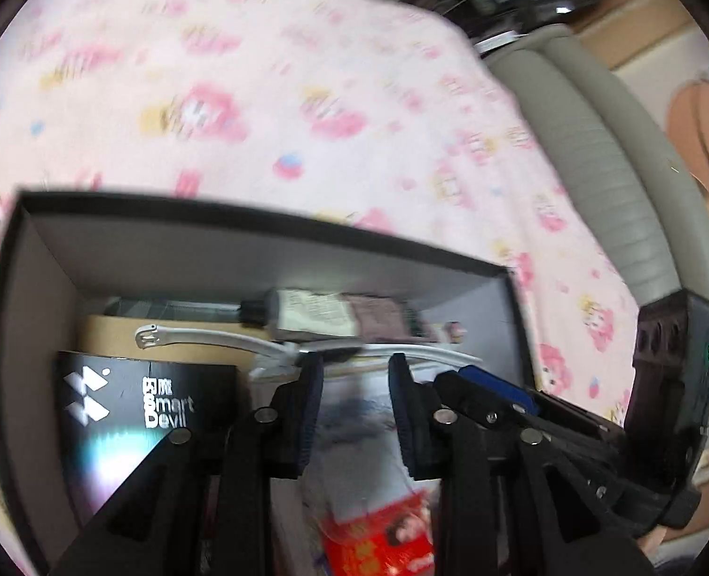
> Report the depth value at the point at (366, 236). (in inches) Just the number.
5
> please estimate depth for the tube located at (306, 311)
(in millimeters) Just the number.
162
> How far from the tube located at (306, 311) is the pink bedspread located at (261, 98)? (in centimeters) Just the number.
24
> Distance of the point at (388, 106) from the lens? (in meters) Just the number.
0.37
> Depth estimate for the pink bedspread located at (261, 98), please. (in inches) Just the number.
10
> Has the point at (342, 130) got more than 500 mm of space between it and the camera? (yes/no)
No
